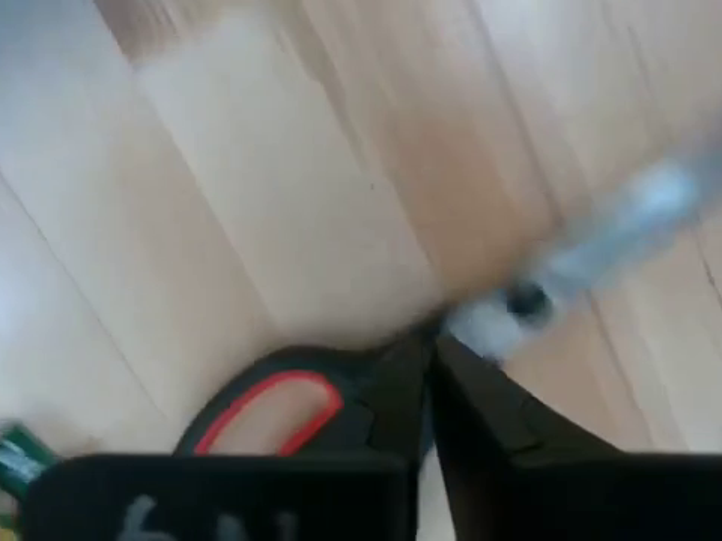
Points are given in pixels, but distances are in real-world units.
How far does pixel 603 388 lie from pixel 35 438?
0.168m

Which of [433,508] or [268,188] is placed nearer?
[268,188]

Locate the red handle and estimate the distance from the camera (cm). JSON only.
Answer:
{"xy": [262, 414], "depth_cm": 14.3}

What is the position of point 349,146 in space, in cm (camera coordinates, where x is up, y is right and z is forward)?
(3.1, -0.3, 12.4)

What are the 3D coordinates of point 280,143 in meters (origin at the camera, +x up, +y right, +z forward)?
(0.032, -0.020, 0.124)

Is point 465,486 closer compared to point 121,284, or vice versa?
point 465,486

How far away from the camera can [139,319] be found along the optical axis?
0.453ft

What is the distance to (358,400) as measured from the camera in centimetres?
7.3

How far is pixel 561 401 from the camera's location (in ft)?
0.453

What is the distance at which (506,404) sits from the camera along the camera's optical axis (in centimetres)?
7.1

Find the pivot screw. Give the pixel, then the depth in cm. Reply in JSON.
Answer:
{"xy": [525, 302], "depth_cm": 13.1}

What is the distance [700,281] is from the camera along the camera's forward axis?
0.418 feet

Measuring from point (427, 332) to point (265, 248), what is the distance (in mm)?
50

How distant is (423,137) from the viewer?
0.122 metres

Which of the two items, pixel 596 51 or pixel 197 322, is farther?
pixel 197 322

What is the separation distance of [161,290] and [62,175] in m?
0.039

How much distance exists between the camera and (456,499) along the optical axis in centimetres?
8.1

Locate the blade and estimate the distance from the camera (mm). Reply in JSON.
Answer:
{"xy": [676, 197], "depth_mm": 122}

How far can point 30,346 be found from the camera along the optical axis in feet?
0.464

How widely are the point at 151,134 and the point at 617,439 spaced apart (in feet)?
0.507
